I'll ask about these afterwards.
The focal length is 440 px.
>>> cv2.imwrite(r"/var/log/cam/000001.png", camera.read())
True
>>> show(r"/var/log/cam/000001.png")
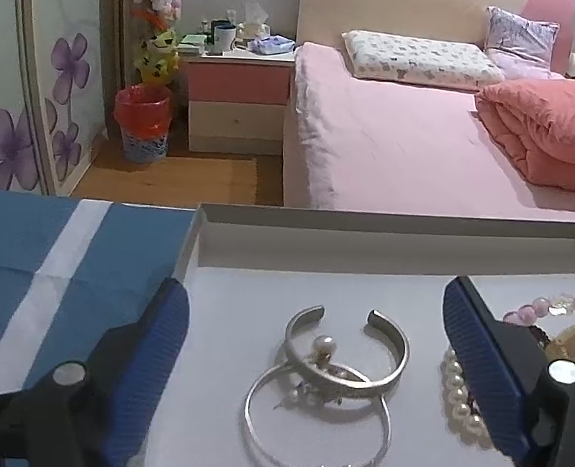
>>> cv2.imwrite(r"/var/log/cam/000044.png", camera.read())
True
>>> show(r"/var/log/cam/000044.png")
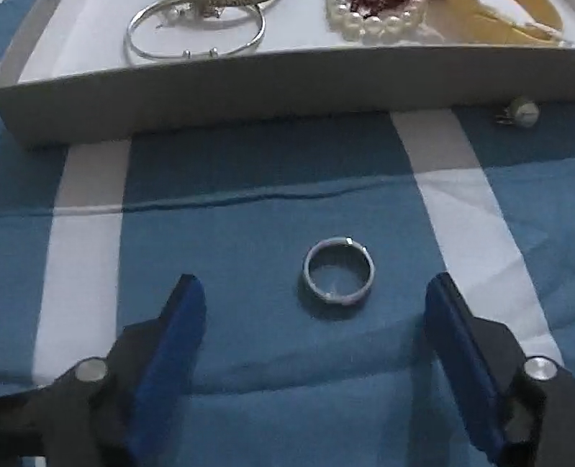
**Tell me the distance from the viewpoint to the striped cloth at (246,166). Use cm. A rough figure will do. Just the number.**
15

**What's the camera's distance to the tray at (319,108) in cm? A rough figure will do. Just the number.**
16

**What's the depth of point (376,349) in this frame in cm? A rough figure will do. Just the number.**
12

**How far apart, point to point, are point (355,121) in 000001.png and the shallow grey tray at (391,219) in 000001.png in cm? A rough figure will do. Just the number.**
104

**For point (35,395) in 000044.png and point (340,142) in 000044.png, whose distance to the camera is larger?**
point (340,142) in 000044.png

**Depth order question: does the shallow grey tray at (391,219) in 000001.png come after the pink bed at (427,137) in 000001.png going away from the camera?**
Nope

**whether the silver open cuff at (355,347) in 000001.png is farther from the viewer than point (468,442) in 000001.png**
Yep

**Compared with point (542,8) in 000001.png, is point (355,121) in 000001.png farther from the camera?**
Nope

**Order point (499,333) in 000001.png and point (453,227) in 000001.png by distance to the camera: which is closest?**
point (499,333) in 000001.png

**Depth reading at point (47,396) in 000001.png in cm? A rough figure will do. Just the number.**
7

